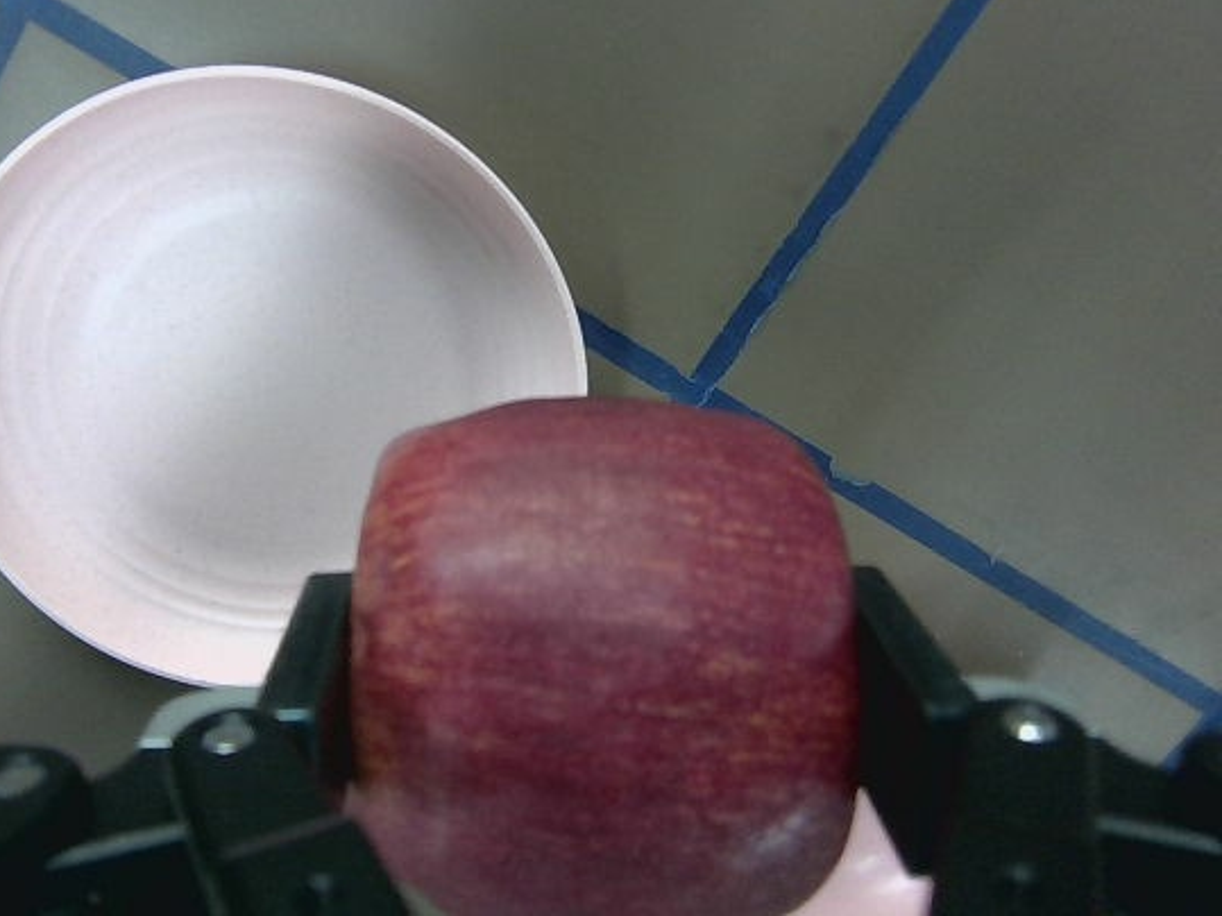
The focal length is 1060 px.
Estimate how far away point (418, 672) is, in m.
0.127
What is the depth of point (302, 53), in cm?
31.9
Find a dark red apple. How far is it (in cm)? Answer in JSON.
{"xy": [604, 683], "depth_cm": 12.2}
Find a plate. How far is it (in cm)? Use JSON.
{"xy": [236, 275], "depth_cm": 33.0}
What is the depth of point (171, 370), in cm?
33.8
